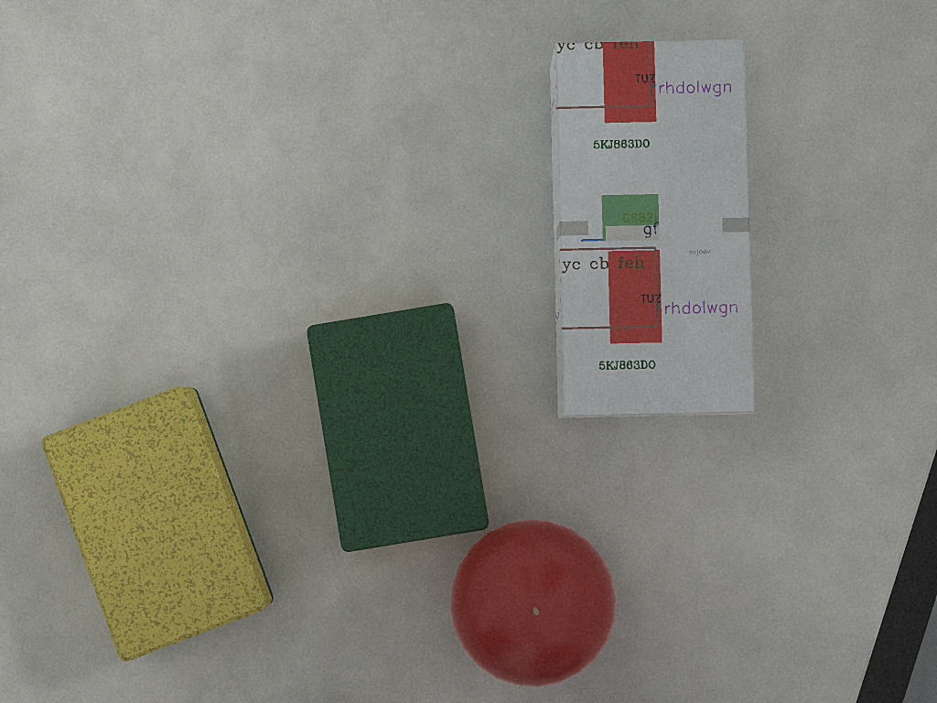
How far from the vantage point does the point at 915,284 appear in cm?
86.1

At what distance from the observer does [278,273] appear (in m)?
0.862

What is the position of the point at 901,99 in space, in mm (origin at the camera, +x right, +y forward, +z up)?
(211, 865, 123)

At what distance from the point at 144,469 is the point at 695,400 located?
0.255m

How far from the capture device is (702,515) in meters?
0.856

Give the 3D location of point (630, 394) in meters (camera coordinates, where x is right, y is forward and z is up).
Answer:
(0.073, 0.799, -0.019)

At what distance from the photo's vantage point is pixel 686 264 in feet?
2.632

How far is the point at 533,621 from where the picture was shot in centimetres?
78.4

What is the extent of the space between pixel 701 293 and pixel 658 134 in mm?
75

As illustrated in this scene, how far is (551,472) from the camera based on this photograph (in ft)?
2.812

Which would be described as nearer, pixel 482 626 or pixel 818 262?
pixel 482 626

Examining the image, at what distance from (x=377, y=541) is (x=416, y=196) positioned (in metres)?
0.169

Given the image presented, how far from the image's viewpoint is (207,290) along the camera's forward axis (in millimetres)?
862

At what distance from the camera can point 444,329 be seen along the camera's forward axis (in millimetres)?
826

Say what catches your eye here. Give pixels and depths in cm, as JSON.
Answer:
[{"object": "sponge", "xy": [157, 522], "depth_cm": 82.2}]

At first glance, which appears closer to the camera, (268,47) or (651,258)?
(651,258)

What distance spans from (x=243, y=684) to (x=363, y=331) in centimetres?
18.0
